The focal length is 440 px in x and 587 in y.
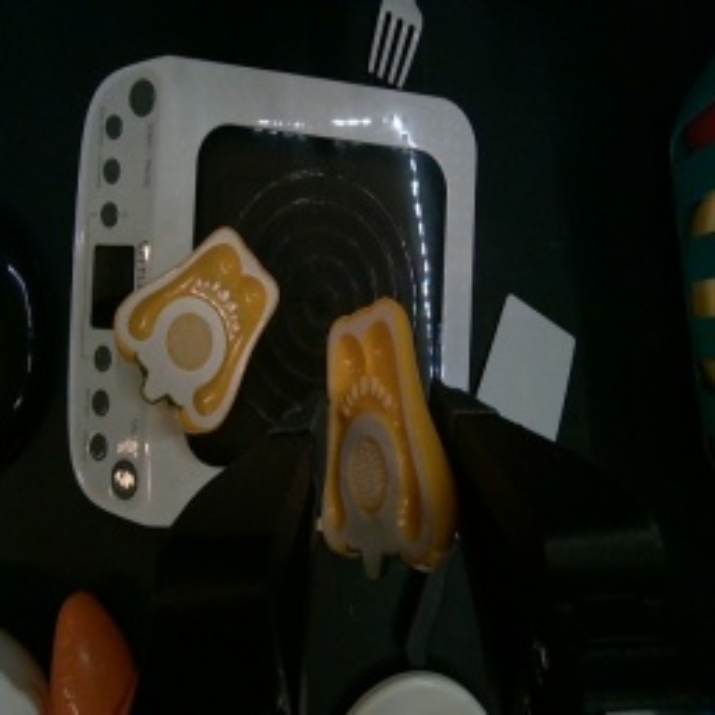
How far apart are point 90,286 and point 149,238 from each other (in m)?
0.030

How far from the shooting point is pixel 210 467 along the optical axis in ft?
0.625

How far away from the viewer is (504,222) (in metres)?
0.232

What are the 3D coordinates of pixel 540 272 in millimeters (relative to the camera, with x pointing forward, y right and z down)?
(235, 97, -33)

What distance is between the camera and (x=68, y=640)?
17.8cm

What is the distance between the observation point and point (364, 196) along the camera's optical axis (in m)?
0.210

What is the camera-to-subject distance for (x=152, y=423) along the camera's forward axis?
0.612 feet

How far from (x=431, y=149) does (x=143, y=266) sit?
5.54 inches

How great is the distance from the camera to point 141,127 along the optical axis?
191mm

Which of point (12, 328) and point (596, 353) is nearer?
point (12, 328)

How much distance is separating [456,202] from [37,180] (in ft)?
0.637

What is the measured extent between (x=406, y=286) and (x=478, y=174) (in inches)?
2.52

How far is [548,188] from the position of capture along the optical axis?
0.782ft

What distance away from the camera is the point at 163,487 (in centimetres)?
18.7

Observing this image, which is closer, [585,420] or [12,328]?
[12,328]

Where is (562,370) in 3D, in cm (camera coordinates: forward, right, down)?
(23.5, 10.9, 0.6)

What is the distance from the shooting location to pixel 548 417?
9.13 inches

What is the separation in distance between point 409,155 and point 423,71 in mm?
39

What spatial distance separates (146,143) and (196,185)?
0.96 inches

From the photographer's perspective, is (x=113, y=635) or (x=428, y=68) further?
(x=428, y=68)

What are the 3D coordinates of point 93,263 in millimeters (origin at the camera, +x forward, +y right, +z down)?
(189, -116, -30)
